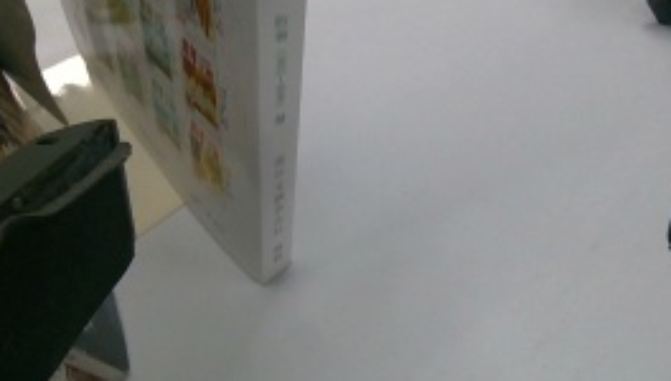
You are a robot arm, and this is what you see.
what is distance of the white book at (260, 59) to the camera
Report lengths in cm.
15.1
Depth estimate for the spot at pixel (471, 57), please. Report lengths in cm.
33.1
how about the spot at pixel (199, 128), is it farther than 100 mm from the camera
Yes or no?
Yes.
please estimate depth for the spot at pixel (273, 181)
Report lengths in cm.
19.2
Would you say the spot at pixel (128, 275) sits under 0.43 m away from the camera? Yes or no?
Yes.
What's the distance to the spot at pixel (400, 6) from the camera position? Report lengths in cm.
36.3
